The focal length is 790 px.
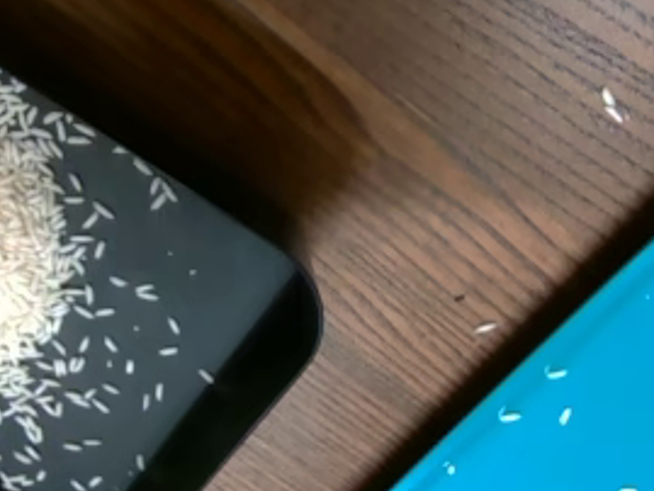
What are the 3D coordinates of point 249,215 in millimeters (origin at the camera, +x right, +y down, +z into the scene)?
(-24, -9, 240)

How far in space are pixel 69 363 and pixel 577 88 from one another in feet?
0.592

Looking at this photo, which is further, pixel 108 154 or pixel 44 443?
pixel 44 443

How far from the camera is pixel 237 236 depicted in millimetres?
240

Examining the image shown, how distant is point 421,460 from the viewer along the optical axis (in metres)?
0.257

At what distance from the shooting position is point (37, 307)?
25.2cm

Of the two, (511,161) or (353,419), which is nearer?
(511,161)

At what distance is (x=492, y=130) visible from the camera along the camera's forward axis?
22.5cm

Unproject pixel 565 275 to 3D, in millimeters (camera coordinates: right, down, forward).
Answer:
(72, 9, 241)

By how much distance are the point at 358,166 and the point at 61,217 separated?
0.092 metres

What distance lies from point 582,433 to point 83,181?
0.583ft

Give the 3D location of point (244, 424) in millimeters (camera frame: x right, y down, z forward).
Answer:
(-25, 53, 233)

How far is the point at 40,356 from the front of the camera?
0.261 meters

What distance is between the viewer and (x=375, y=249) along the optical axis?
24.2cm

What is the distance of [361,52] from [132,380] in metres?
0.131

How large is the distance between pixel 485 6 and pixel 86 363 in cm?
16.7

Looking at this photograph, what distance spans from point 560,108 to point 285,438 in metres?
0.141

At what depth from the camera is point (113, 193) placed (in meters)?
0.236

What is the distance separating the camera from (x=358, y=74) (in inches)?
8.69

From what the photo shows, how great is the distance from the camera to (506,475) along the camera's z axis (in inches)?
10.57
